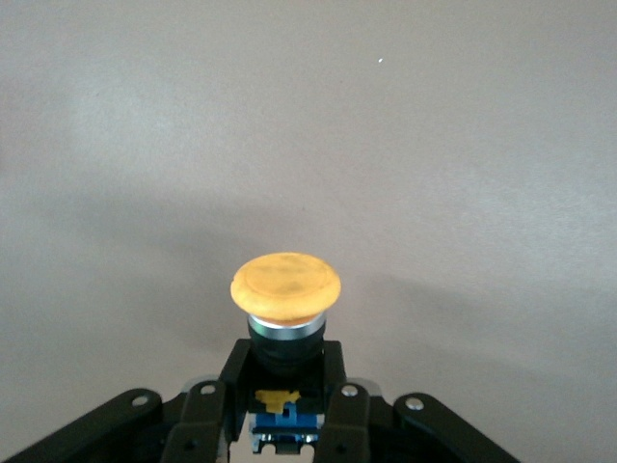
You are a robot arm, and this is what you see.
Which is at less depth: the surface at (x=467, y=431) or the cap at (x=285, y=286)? surface at (x=467, y=431)
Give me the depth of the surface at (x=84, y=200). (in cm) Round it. 27
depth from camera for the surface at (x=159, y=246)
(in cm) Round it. 26
